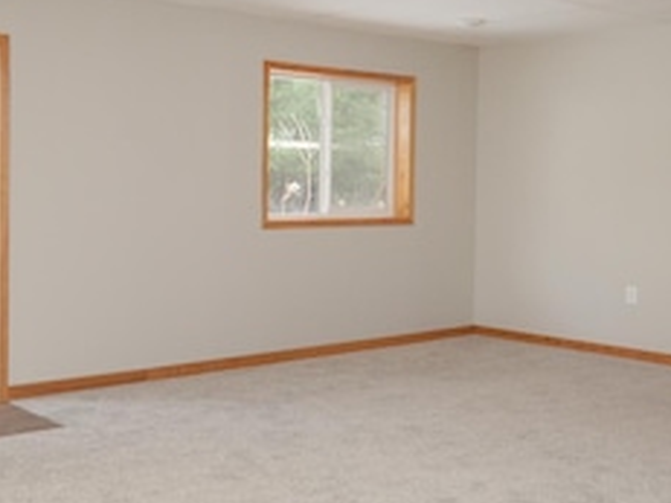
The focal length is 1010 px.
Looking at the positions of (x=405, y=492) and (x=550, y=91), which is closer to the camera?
(x=405, y=492)

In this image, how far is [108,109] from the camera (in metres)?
5.56

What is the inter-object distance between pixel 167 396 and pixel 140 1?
2256 mm

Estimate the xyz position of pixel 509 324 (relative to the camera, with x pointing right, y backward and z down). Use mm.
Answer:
(1246, -8027, 527)

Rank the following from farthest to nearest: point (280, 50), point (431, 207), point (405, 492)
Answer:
point (431, 207) → point (280, 50) → point (405, 492)

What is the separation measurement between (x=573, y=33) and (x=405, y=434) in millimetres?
3653

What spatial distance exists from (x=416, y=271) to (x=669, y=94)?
204 cm

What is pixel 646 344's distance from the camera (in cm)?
730

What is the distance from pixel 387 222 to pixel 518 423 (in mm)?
2456

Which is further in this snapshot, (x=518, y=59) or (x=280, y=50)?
(x=518, y=59)

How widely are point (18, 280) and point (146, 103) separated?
51.2 inches

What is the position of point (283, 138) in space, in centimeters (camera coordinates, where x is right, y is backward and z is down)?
(-37, -686, -77)

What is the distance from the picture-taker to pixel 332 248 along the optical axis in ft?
23.0

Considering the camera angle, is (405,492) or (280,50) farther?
(280,50)

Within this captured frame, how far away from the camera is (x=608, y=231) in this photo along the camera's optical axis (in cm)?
744

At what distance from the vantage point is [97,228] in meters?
5.56

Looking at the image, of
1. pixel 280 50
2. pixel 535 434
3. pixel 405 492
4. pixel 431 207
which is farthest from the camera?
pixel 431 207

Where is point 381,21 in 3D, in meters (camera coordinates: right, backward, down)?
(0.28, -6.72, -1.50)

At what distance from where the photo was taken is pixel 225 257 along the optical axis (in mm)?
6296

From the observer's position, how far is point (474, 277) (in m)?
8.22

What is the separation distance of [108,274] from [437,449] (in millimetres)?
2084

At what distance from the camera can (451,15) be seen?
21.4 ft

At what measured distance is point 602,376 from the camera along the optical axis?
6647 millimetres
